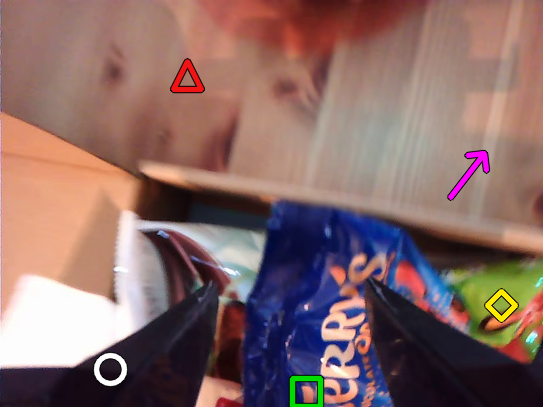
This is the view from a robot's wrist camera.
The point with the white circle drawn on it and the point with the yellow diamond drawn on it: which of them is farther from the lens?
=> point with the yellow diamond drawn on it
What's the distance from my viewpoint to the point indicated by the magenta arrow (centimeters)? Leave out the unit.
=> 21.6
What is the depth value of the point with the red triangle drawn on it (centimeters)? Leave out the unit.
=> 24.3
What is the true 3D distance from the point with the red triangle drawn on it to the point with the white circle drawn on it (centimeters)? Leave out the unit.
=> 20.4
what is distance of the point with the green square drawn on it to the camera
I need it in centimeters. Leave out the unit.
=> 14.9
